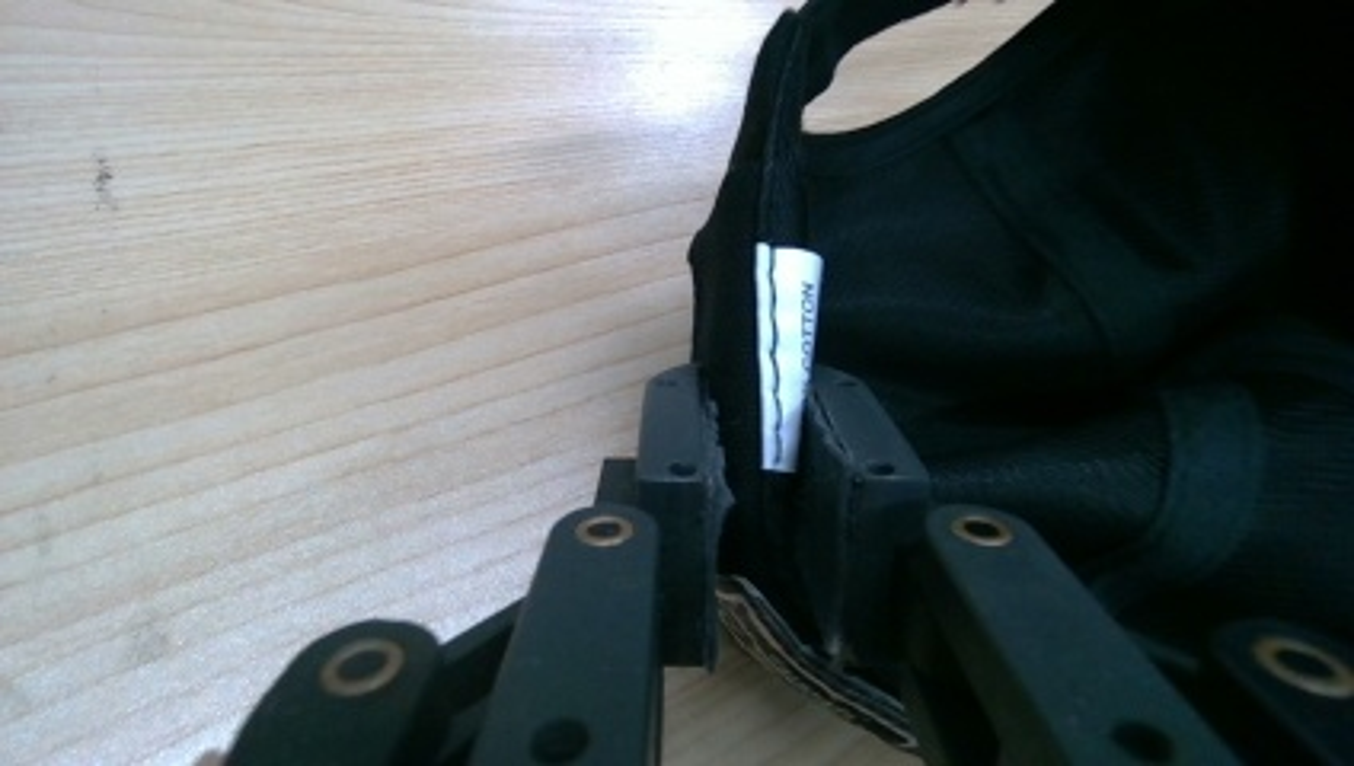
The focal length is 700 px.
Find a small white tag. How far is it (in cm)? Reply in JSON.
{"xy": [787, 355], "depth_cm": 9.0}
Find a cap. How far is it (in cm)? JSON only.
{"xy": [1055, 320], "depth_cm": 12.7}
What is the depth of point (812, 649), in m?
0.087
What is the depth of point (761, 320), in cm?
8.8
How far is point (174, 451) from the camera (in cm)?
12.0
